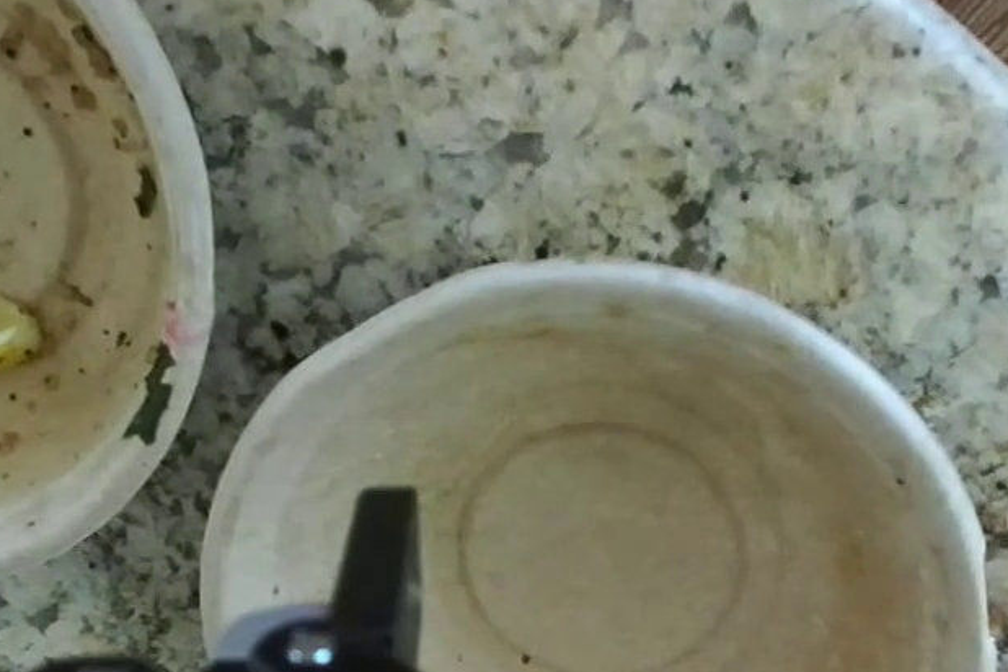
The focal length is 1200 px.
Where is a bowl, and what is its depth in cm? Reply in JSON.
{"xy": [702, 530], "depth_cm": 35.9}
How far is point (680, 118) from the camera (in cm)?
32.8
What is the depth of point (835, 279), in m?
0.338
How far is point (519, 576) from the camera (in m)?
0.372
